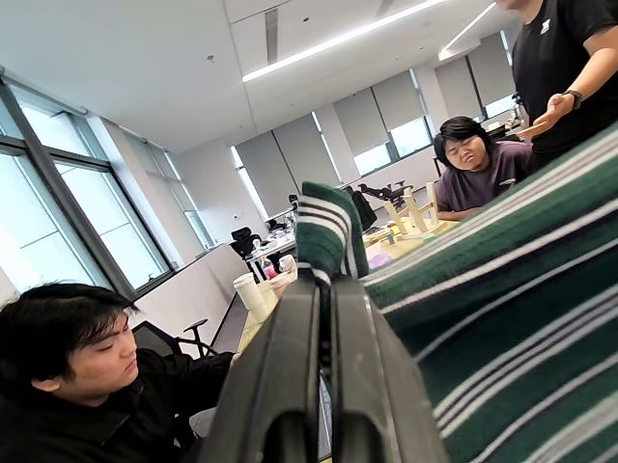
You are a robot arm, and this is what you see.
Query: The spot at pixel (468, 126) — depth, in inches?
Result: It's 50.0 inches away.
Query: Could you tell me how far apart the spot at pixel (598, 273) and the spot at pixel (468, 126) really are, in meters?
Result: The distance is about 1.426 meters.
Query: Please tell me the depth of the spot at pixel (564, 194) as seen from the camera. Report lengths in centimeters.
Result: About 8.7 centimeters.
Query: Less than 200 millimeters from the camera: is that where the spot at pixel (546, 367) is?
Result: yes
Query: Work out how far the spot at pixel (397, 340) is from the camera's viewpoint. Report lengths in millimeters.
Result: It's about 62 millimeters away.
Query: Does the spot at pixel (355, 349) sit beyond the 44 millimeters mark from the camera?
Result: yes
